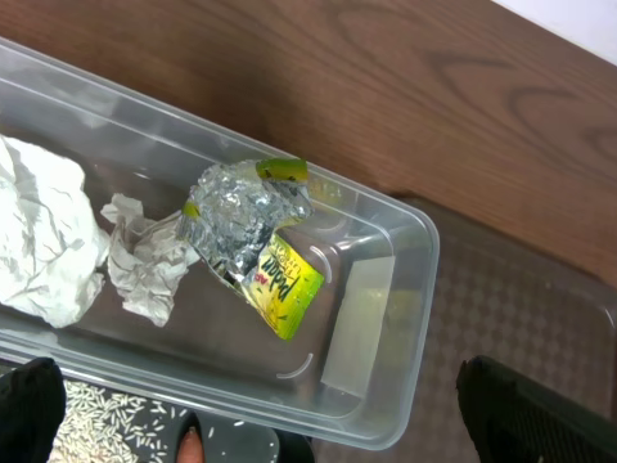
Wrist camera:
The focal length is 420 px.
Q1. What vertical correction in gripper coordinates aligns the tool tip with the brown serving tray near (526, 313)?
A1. down: 15.6 centimetres

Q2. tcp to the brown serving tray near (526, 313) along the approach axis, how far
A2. roughly 23.1 centimetres

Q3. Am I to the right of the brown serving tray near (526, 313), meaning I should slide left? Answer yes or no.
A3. no

